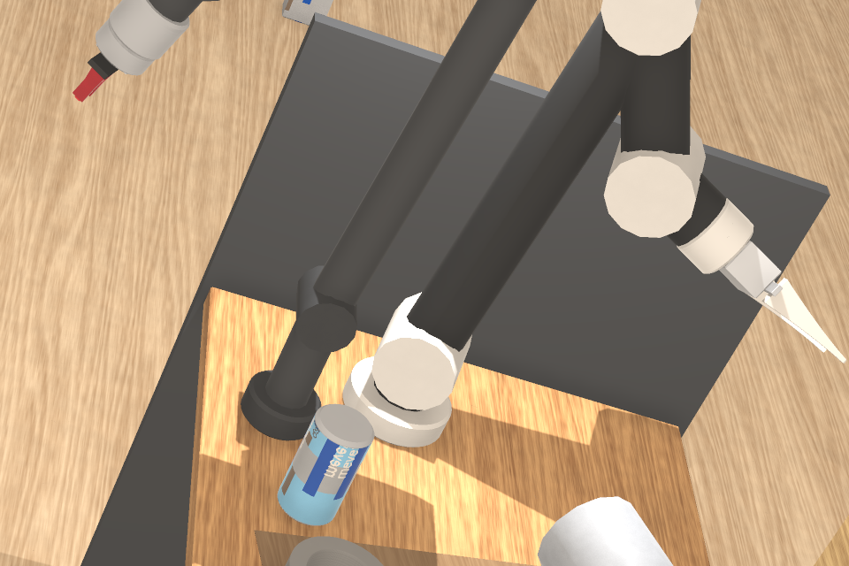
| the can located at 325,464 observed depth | 2.1 meters |
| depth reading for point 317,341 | 2.2 meters |
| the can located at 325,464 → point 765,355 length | 2.6 meters |
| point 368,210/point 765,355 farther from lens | point 765,355 |
